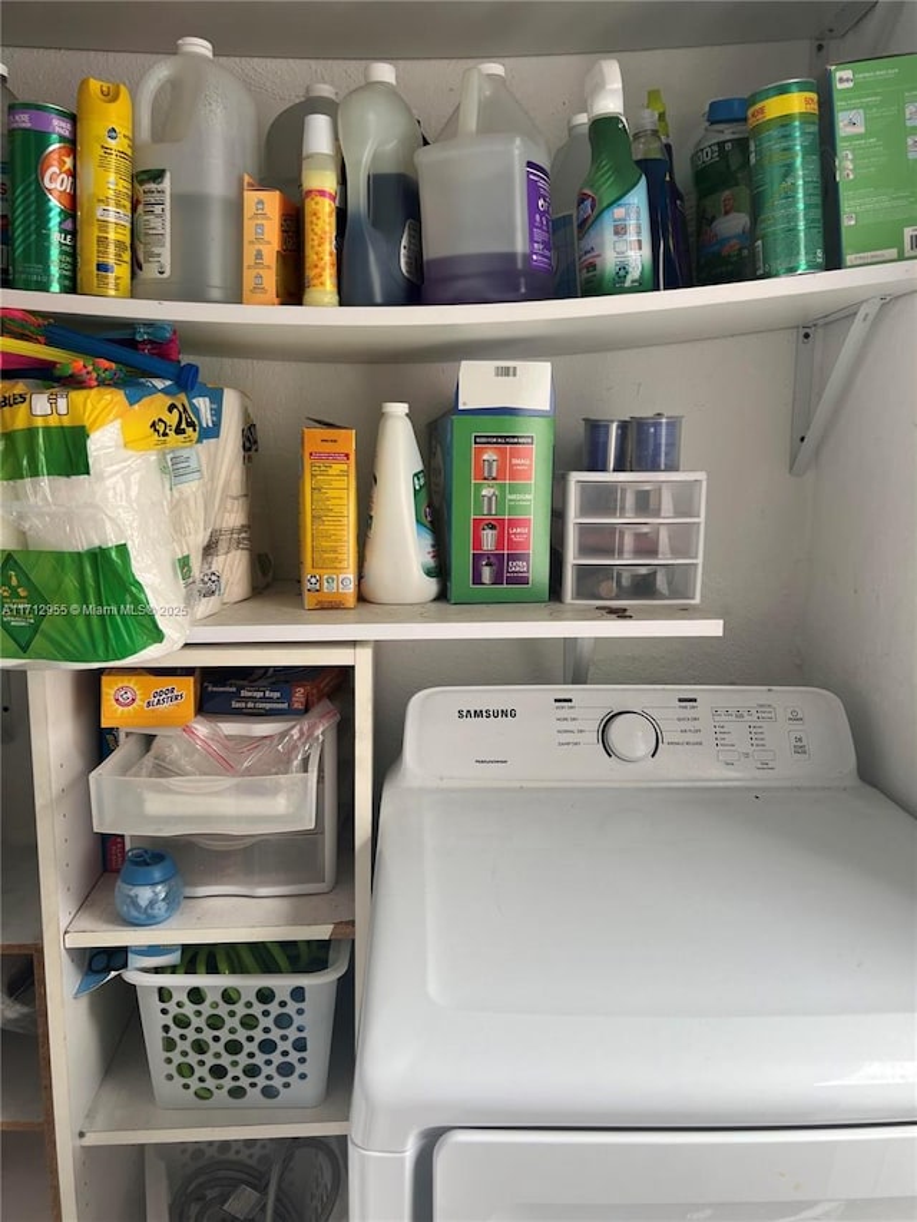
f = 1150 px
[request] how big is the plastic container with lid at x=192, y=176 lengthwise
Use feet.
[reply] 1.0 feet
[request] How broad is the plastic container with lid at x=192, y=176? Use feet.
[reply] 0.5 feet
[request] How long is the green cleaning bottle at x=611, y=196, as best you can tell? Use feet.
[reply] 0.9 feet
[request] From end to end, how long is the blue detergent bottle at x=378, y=195? Use feet.
[reply] 0.9 feet
